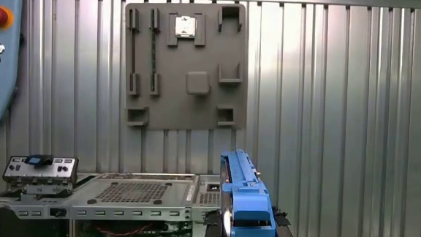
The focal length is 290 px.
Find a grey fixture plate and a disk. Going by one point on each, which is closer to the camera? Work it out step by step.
Grey fixture plate: at (186, 65), depth ~ 49.6 cm
Disk: at (239, 182), depth ~ 16.9 cm
Comparison: 16.9 < 49.6
Closer to the camera: disk
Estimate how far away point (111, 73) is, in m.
0.500
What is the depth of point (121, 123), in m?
0.505
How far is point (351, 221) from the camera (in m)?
0.522
